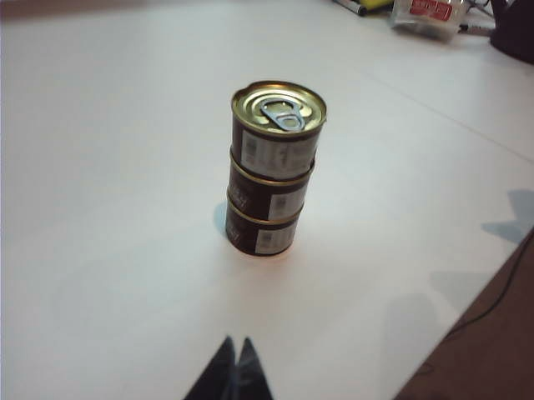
> Can you estimate how wide the can located at (279, 116) actually is? I need it in centimeters. Answer in JSON.
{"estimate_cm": 4.8}
